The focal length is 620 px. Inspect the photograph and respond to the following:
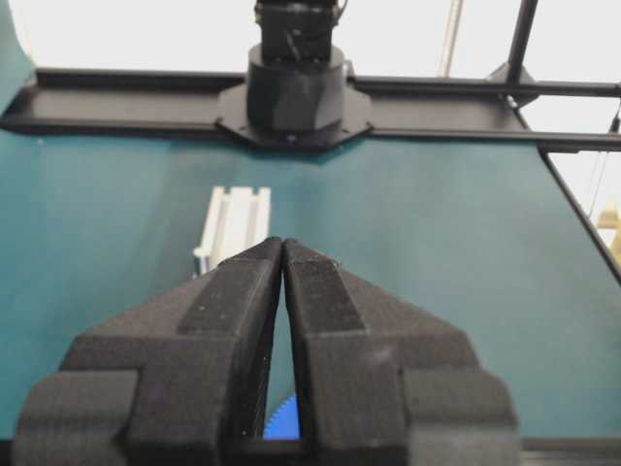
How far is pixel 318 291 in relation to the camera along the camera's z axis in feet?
0.39

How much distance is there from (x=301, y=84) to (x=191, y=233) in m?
0.25

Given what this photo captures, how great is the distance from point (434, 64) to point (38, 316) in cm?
117.6

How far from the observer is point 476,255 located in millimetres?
637

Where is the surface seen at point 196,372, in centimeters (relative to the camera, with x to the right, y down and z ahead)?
(-1.5, 2.1, 8.9)

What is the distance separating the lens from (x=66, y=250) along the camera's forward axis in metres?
0.63

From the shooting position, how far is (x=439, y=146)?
2.831 feet

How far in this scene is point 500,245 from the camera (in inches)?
25.77

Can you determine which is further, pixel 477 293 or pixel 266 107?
pixel 266 107

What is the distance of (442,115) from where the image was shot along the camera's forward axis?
941mm

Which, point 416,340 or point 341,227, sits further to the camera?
point 341,227

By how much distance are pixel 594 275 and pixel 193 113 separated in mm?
581

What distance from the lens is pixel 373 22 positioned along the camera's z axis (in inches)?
55.68

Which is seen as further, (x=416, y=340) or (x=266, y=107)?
(x=266, y=107)

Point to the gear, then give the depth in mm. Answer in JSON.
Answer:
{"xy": [282, 422], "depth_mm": 447}

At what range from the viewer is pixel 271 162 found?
812 millimetres

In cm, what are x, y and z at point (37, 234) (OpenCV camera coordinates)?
(-28.0, 0.6, 65.8)
